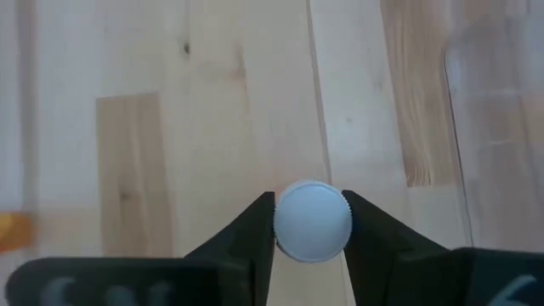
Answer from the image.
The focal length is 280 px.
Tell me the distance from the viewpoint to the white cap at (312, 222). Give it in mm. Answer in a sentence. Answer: The z-distance from the camera to the white cap at (312, 222) is 96mm.
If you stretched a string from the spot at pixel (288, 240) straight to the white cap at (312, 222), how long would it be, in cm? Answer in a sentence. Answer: Going straight from the spot at pixel (288, 240) to the white cap at (312, 222) covers 1cm.
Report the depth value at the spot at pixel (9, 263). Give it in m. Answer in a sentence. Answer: The spot at pixel (9, 263) is at a depth of 0.15m.
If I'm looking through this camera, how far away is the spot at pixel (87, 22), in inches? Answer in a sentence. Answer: The camera is separated from the spot at pixel (87, 22) by 7in.
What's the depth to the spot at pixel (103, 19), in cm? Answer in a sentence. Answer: The spot at pixel (103, 19) is at a depth of 17cm.
